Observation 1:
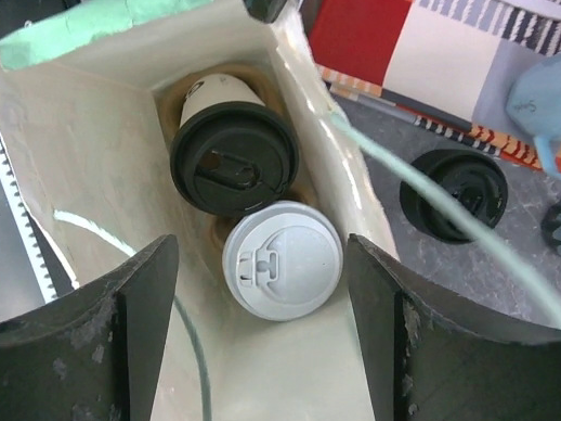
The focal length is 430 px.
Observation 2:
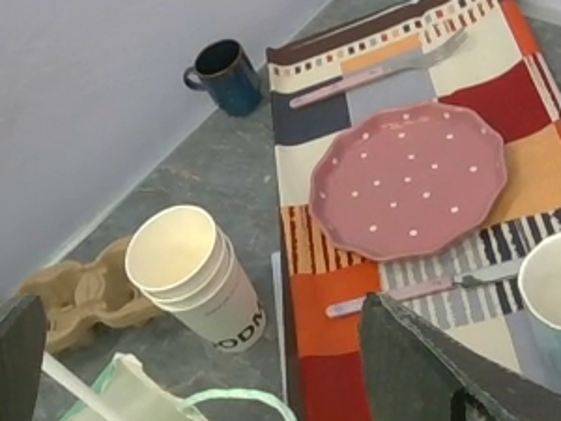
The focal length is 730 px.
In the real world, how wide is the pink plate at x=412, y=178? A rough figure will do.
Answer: About 20 cm
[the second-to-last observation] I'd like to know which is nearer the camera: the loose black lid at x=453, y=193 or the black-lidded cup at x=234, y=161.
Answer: The black-lidded cup
